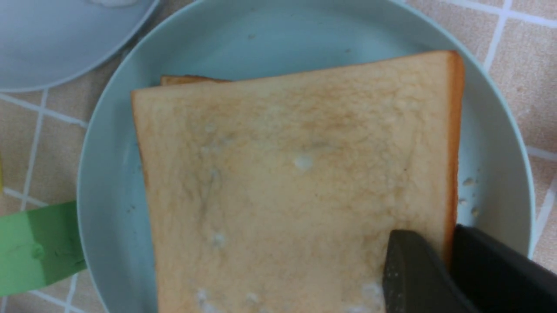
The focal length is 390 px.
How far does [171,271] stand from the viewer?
13.7 cm

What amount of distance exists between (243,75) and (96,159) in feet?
0.253

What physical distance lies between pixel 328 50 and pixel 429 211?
0.083 meters

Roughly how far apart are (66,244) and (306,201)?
0.125 m

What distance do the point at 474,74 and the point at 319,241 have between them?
0.084 meters

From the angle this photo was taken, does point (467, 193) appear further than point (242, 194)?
Yes

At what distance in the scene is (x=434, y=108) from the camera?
0.390 ft

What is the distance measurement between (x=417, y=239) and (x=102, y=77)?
0.545ft

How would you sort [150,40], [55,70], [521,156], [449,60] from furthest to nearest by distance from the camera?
[55,70] → [150,40] → [521,156] → [449,60]

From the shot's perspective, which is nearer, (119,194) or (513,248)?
(513,248)

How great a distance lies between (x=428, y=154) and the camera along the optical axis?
120 mm

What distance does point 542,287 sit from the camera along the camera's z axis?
8.7cm

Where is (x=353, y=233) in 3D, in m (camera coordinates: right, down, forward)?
(0.022, 0.022, 0.122)

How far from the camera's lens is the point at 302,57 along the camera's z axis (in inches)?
6.68

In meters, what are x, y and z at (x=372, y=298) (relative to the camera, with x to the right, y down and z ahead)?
(0.028, 0.042, 0.122)

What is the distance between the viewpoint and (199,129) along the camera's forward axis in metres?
0.133

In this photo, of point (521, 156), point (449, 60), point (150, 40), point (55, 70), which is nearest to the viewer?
point (449, 60)

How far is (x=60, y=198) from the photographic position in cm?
20.7

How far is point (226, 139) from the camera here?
0.132 m

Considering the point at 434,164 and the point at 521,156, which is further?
the point at 521,156

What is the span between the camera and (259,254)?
0.132 meters

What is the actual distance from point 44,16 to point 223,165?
14.0 centimetres

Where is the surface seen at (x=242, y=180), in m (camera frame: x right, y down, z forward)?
(-0.013, 0.006, 0.132)
